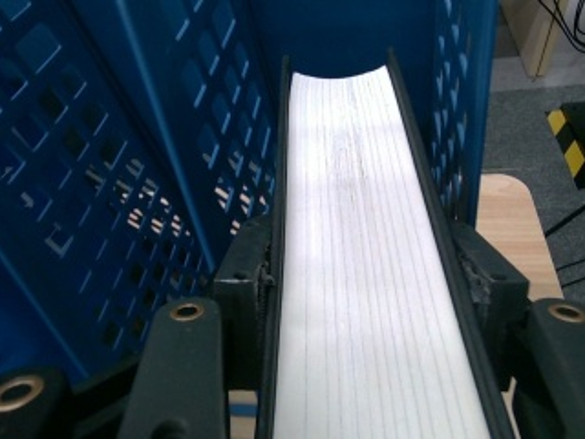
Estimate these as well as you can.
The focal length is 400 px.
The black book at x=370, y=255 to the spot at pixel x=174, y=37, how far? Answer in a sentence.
A string stretched from the black book at x=370, y=255 to the spot at pixel x=174, y=37 would measure 8.4cm.

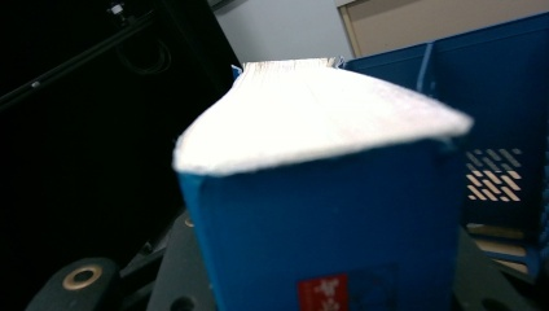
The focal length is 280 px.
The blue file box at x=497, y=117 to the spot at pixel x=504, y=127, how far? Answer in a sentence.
A string stretched from the blue file box at x=497, y=117 to the spot at pixel x=504, y=127 would measure 1.4cm.

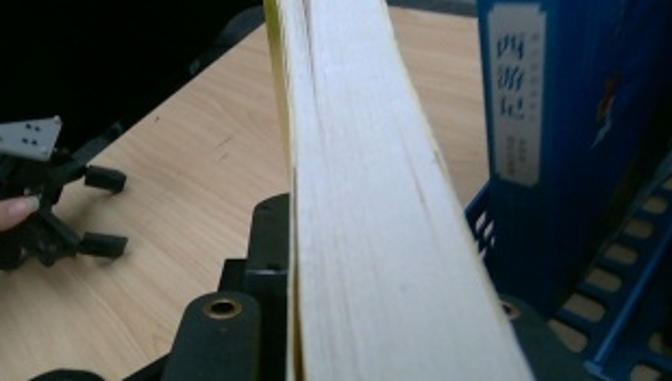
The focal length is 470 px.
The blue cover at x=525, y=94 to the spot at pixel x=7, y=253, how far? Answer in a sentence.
A string stretched from the blue cover at x=525, y=94 to the spot at pixel x=7, y=253 would measure 45.2cm.

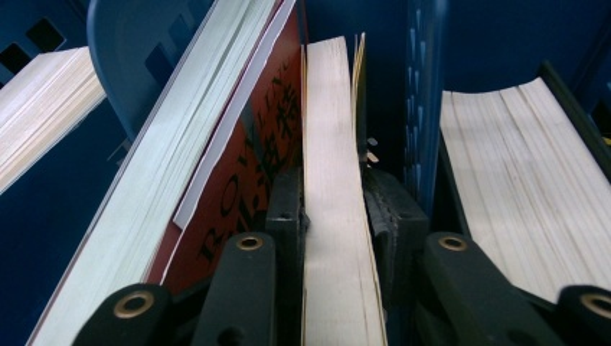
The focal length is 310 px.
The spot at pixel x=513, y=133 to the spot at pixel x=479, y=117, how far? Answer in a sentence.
A string stretched from the spot at pixel x=513, y=133 to the spot at pixel x=479, y=117 would measure 1.2cm.

